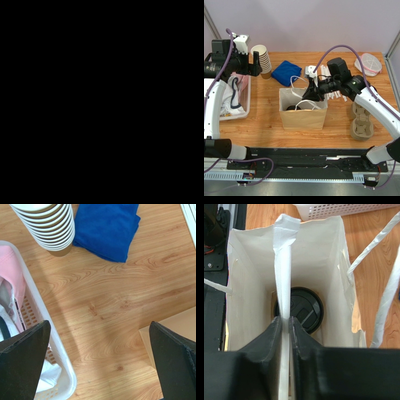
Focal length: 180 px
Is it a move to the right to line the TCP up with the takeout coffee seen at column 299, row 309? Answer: Yes.
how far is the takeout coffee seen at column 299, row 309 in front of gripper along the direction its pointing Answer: Approx. 10.8 cm.
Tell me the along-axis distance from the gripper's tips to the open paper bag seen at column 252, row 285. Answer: Approx. 10.3 cm.
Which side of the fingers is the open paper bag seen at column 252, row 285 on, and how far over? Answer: Left by 4.8 cm.
